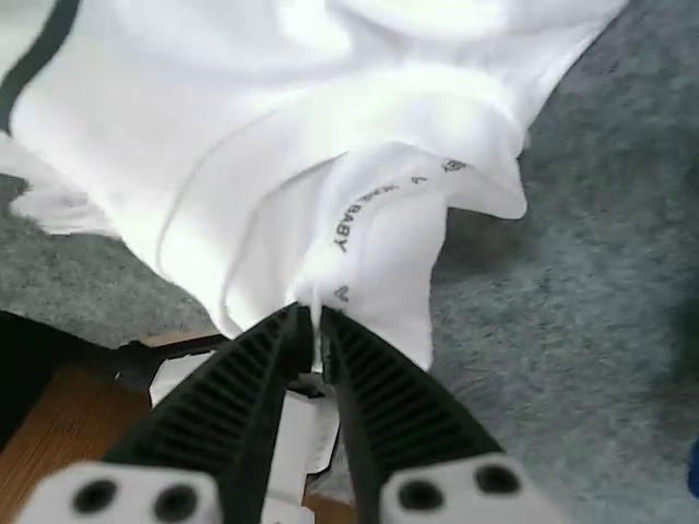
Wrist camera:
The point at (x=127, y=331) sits 25 centimeters from the camera.
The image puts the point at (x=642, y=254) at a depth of 18 centimeters.
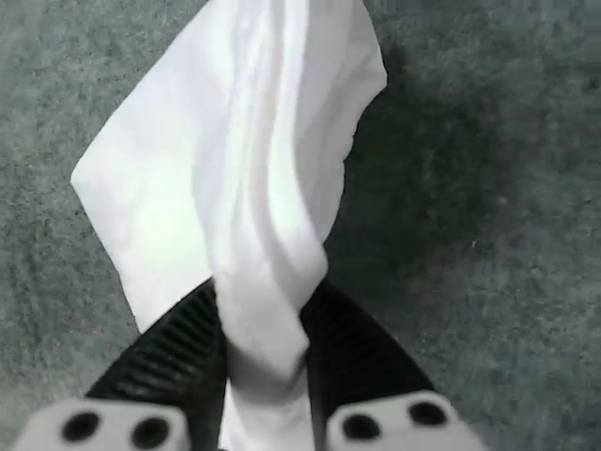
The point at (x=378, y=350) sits 10 centimeters from the camera.
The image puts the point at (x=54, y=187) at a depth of 25 centimeters.
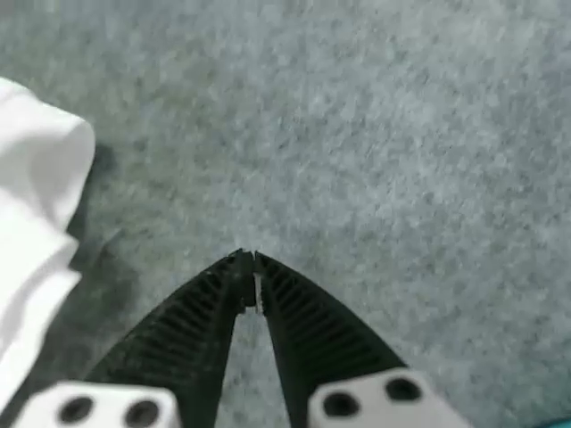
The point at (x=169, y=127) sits 14 centimeters from the camera.
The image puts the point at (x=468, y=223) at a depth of 15 centimeters.
